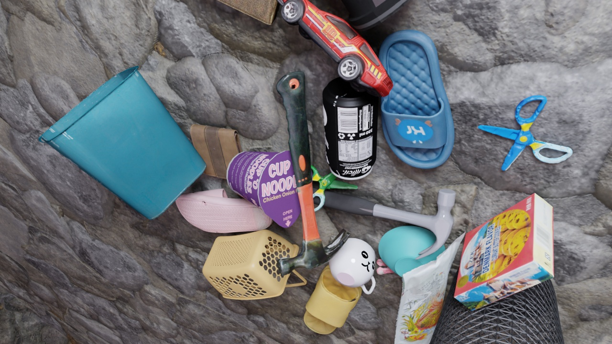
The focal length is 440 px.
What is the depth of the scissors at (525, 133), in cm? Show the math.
Edge pixels: (480, 129), (546, 97)
True size across the line of sight ≈ 10.0 cm
Size in the image = sqrt((546 - 480)^2 + (129 - 97)^2) = 73 px
Depth = focal length * true size / size in the image = 440 * 10.0 / 73 = 60.3 cm
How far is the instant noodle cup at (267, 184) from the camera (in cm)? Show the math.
Edge pixels: (283, 150), (283, 227)
True size across the line of sight ≈ 13.8 cm
Size in the image = 227 - 150 = 77 px
Depth = focal length * true size / size in the image = 440 * 13.8 / 77 = 78.9 cm
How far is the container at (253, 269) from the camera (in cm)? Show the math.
Edge pixels: (205, 277), (304, 278)
True size across the line of sight ≈ 21.8 cm
Size in the image = sqrt((304 - 205)^2 + (278 - 277)^2) = 99 px
Depth = focal length * true size / size in the image = 440 * 21.8 / 99 = 96.9 cm
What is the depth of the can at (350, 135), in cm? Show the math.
Edge pixels: (346, 81), (346, 180)
True size across the line of sight ≈ 15.0 cm
Size in the image = 180 - 81 = 99 px
Depth = focal length * true size / size in the image = 440 * 15.0 / 99 = 66.7 cm
